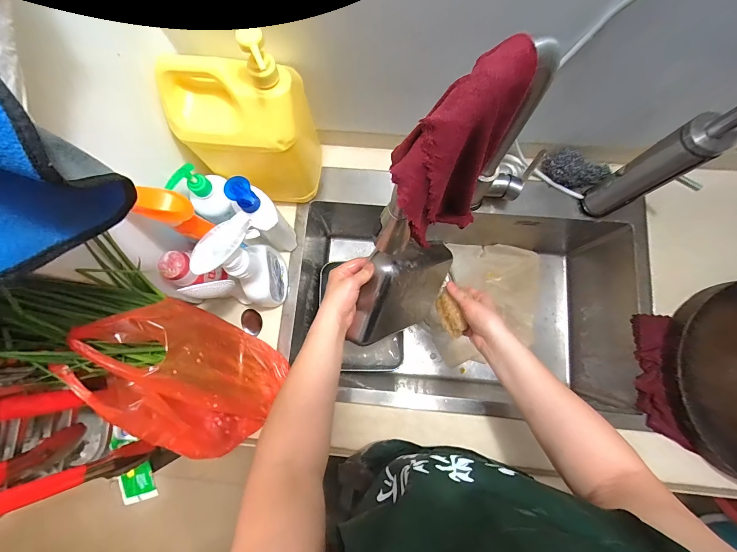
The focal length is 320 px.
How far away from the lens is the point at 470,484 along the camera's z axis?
30.9cm

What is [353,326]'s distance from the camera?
559 millimetres

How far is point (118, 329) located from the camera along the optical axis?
0.369 meters

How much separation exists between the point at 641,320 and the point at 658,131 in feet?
1.056

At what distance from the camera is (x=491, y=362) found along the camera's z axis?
46.7 cm

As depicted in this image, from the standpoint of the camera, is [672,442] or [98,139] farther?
[672,442]

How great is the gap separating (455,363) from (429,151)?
612 mm

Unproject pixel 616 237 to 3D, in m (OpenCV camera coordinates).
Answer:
(0.505, -0.078, 0.649)

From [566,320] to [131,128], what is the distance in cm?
90.5

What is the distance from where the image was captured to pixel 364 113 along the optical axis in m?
0.651

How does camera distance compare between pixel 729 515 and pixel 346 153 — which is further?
pixel 729 515

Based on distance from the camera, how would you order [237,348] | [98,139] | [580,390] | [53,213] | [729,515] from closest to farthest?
1. [53,213]
2. [98,139]
3. [237,348]
4. [580,390]
5. [729,515]

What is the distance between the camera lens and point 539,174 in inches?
24.45

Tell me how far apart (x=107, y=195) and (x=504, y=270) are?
765 millimetres

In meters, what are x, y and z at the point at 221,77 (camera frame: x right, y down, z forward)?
(-0.178, -0.239, 0.385)

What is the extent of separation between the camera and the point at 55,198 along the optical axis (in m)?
0.223

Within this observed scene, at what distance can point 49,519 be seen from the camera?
1264 millimetres

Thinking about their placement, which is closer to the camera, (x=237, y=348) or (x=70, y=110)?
(x=70, y=110)

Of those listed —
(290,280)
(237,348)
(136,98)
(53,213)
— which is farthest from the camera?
(290,280)

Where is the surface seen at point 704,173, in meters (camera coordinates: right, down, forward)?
(0.685, -0.209, 0.651)

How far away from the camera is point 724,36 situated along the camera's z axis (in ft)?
1.349

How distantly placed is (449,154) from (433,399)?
451 millimetres

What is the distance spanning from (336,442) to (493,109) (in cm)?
54.5
